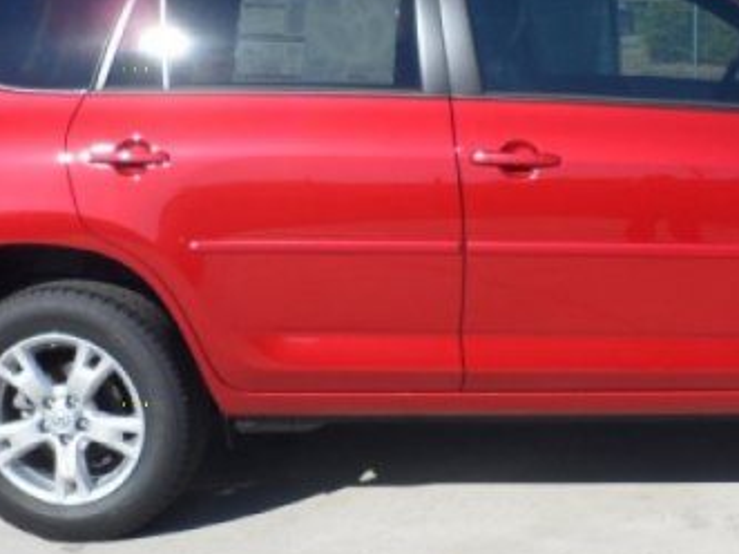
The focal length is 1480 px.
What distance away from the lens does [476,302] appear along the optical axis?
4255 mm

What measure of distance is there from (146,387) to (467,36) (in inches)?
54.6

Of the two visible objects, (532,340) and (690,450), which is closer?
(532,340)

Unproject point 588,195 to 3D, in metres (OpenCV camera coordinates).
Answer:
(0.61, -0.23, 4.11)

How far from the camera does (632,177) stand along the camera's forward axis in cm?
409

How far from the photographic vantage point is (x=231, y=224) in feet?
14.2

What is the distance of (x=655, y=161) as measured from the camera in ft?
13.4

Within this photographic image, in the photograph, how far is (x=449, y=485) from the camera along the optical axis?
16.1 ft

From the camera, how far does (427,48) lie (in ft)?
14.1

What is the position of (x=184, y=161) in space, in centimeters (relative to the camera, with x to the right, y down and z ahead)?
(-52, -33, 431)

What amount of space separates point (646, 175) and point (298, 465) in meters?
1.82

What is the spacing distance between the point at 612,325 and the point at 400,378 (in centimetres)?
65

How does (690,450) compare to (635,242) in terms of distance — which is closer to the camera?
(635,242)

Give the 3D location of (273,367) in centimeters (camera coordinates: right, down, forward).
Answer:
(-28, 27, 443)

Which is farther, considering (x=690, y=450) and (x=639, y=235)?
(x=690, y=450)

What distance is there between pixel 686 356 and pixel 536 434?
4.20ft

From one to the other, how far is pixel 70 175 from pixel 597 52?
156cm

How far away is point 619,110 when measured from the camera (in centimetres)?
415

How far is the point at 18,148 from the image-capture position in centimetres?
443

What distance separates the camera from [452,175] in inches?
164

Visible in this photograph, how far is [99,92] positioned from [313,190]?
707mm
